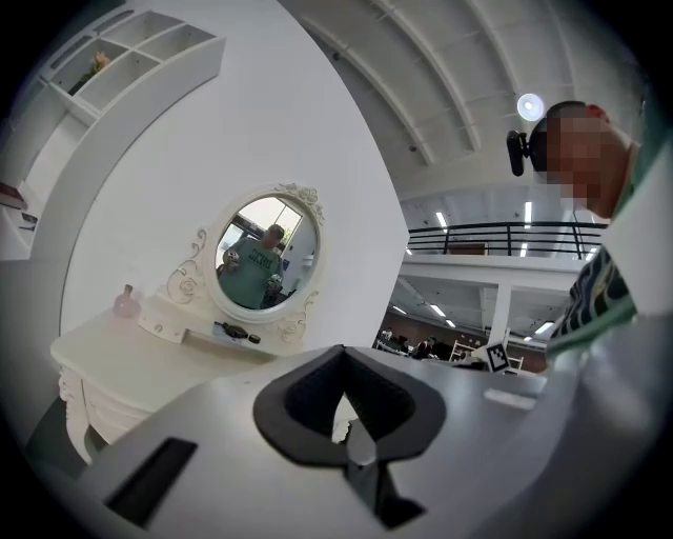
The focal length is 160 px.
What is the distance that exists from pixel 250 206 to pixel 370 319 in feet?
3.558

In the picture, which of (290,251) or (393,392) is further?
(290,251)

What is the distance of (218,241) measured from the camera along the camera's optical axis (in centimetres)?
55.0

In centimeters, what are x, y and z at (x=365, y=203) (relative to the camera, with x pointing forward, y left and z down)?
(106.7, -18.7, -46.3)

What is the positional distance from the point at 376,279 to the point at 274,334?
80.9cm

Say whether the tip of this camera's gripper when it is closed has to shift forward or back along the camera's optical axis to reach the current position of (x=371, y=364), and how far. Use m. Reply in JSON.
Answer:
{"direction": "back", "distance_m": 0.027}

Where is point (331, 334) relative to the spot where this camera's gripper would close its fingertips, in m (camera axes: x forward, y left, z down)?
(0.835, 0.053, 0.354)

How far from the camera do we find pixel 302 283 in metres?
0.827

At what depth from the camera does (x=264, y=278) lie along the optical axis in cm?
71.7

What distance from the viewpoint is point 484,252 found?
2.518m

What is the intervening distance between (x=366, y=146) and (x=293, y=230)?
0.917 metres

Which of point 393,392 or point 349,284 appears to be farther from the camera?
point 349,284

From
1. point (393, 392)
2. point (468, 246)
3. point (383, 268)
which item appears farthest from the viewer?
point (468, 246)

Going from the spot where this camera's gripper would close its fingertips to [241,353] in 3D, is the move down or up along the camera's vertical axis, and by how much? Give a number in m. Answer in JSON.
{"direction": "down", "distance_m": 0.323}

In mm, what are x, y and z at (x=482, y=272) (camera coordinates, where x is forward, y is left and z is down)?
(2150, -2424, 53)

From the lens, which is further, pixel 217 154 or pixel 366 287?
pixel 366 287

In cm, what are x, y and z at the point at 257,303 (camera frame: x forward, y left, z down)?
(69.4, 38.8, 16.5)

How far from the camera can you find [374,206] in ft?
3.724

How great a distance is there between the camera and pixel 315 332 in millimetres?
868

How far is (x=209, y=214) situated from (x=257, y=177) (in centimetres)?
26.9

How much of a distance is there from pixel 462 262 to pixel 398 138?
4076 millimetres

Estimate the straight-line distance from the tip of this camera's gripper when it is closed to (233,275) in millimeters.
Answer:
699

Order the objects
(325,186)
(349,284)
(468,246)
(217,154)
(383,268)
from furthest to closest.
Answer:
1. (468,246)
2. (383,268)
3. (349,284)
4. (325,186)
5. (217,154)

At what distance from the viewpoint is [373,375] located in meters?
0.076

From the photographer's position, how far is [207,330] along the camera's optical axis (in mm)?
456

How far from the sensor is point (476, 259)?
7.489 feet

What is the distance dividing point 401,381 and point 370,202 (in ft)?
3.895
